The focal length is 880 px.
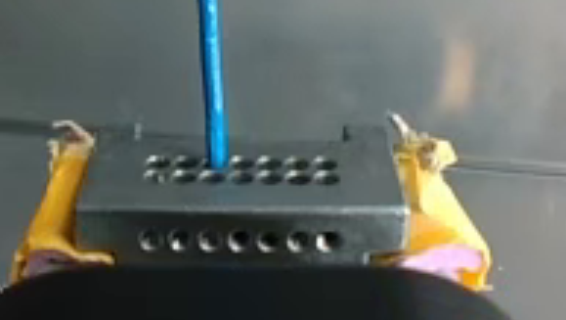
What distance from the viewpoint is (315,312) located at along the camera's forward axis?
83 mm

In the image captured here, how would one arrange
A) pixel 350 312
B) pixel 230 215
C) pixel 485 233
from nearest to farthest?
1. pixel 350 312
2. pixel 230 215
3. pixel 485 233

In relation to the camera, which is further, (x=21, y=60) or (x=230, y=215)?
(x=21, y=60)

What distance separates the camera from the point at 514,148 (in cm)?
23.4

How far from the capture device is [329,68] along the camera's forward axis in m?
0.24

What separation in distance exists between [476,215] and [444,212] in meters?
0.12

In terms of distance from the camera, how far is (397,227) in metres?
0.11

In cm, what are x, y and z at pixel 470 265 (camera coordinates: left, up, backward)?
(-2.5, -1.4, -11.8)

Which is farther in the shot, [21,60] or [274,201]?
[21,60]

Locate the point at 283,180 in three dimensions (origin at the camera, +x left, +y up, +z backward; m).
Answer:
(0.000, -0.003, -0.118)

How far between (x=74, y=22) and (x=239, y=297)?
0.18 meters

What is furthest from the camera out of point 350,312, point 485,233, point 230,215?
point 485,233

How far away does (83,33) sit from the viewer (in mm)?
252

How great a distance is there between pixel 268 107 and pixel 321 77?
0.02 meters

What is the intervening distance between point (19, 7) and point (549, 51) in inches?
5.85

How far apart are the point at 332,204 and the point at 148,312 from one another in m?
0.04

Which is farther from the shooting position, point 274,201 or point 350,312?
point 274,201

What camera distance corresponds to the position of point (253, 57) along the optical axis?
0.24 m

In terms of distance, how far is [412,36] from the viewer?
0.23m

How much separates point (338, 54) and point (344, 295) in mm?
159

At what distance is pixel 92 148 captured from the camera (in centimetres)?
12.5

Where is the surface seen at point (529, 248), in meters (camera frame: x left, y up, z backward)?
(-0.065, -0.023, -0.239)

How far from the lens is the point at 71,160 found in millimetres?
123
